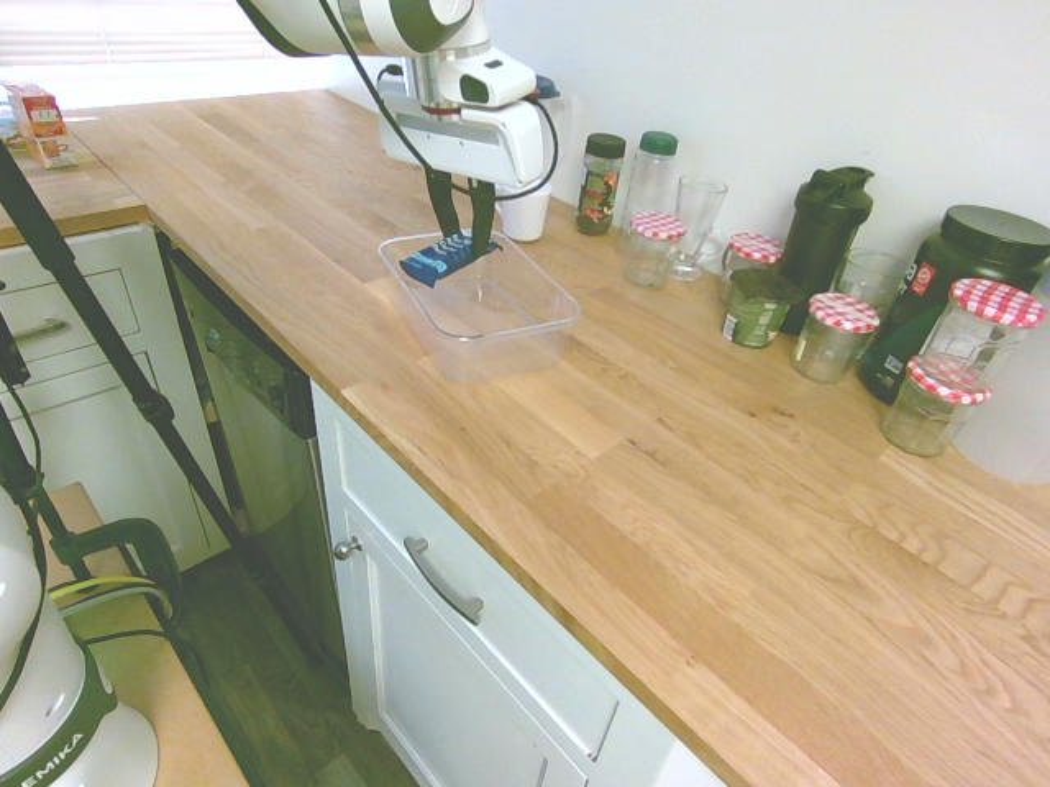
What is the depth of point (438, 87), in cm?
59.9
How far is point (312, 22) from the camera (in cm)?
51.2
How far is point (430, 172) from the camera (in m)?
0.70
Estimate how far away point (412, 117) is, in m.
0.67
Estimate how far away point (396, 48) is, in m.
0.52
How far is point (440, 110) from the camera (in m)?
0.63
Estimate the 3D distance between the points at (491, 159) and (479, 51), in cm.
9.6
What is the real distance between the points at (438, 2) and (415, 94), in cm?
12.4
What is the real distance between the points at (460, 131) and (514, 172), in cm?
7.5
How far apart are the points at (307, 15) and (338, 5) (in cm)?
3.3
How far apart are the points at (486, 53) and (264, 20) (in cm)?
19.6
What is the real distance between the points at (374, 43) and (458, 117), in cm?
13.1
